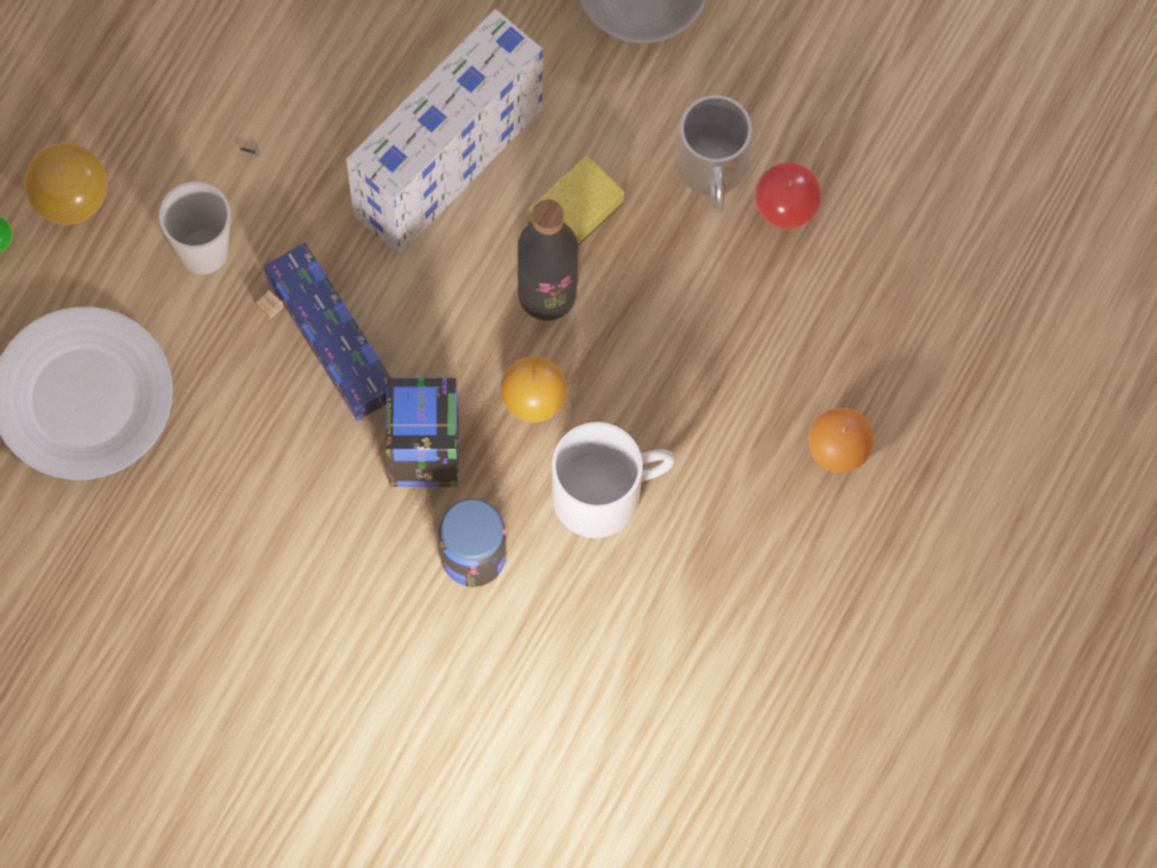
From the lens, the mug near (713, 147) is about 4.1 m away.
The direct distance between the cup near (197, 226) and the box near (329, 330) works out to 0.2 m.
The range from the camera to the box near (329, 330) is 4.0 m.
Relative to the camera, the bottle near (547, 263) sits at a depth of 3.9 m.
